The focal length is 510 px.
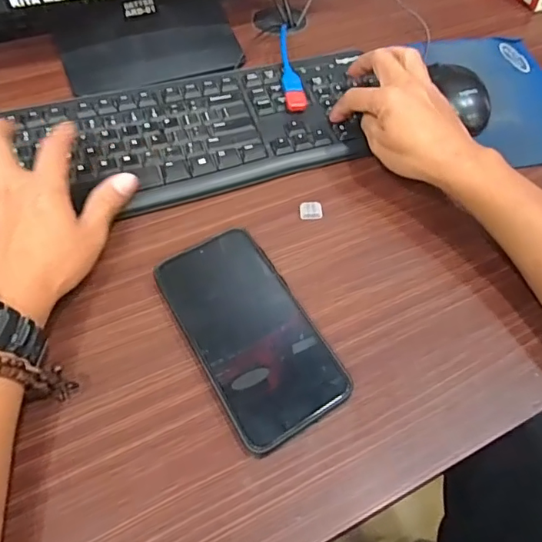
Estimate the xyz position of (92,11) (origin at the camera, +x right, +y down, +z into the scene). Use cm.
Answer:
(-21.7, -32.1, 61.0)

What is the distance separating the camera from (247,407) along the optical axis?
34.5cm

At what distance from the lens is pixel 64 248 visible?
36.7 cm

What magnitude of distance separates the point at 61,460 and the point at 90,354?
6.8 centimetres

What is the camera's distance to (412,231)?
427 millimetres

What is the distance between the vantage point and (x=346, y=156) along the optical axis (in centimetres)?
46.4

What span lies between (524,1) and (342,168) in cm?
40.8

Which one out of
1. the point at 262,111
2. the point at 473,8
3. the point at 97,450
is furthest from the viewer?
the point at 473,8

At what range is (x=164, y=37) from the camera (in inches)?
22.48

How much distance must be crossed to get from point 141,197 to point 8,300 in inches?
5.39

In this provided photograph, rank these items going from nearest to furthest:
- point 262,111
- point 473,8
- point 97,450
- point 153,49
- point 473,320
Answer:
point 97,450 → point 473,320 → point 262,111 → point 153,49 → point 473,8

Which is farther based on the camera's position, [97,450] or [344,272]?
[344,272]

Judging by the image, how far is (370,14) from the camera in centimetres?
58.8

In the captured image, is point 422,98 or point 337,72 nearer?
point 422,98

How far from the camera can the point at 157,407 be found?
0.356 meters

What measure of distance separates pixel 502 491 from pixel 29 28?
2.534ft

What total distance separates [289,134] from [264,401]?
0.810 ft

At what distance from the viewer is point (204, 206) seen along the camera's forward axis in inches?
17.30

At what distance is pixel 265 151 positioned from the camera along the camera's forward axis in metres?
0.457

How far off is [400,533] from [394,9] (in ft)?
3.020

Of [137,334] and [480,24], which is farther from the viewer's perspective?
[480,24]

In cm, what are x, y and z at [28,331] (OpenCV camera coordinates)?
(-14.9, 3.4, 33.6)

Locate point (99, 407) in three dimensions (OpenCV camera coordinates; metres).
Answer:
(-0.111, 0.086, 0.358)
